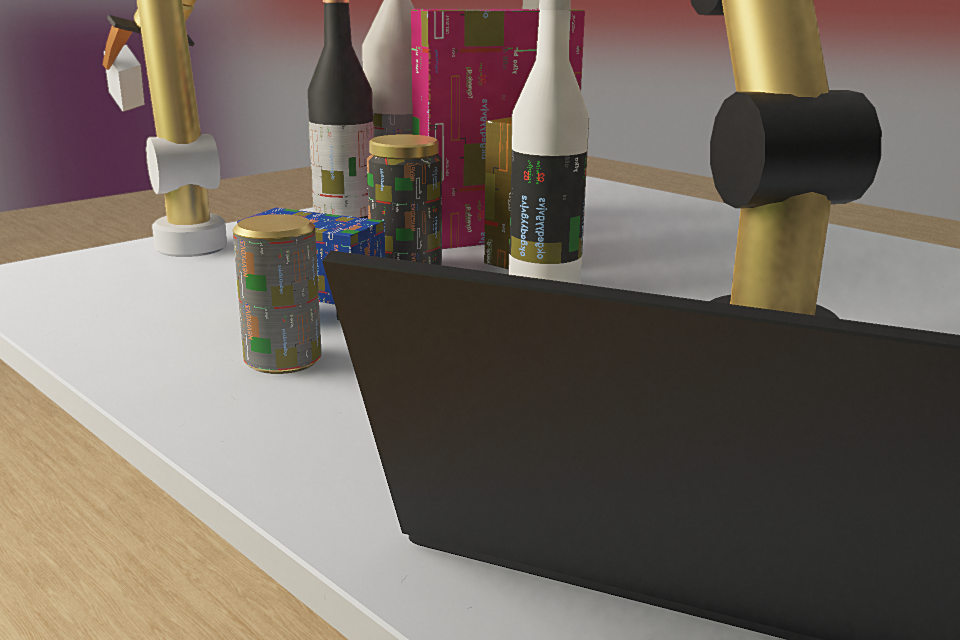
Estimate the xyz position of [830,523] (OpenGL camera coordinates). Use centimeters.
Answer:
(15.2, -8.8, -40.1)

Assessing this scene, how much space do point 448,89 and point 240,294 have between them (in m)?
0.427

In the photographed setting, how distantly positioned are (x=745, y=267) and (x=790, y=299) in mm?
46

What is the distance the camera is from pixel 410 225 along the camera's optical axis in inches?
39.18

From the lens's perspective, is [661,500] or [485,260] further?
[485,260]

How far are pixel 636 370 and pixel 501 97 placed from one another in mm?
769

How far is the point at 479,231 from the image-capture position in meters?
1.145

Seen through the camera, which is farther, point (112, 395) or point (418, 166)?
point (418, 166)

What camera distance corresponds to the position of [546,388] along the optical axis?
1.356ft

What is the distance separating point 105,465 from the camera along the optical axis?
237.9cm

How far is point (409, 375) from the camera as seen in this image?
44.3 cm

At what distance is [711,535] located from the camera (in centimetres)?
43.7

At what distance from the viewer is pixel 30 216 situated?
4809mm

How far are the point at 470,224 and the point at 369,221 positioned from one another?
208 millimetres

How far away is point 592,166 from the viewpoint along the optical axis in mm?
6276

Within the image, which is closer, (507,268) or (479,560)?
(479,560)

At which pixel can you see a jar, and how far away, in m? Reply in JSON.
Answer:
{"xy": [407, 195], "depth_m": 0.983}

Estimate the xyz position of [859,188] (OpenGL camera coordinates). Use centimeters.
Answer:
(30.9, 10.7, -75.5)
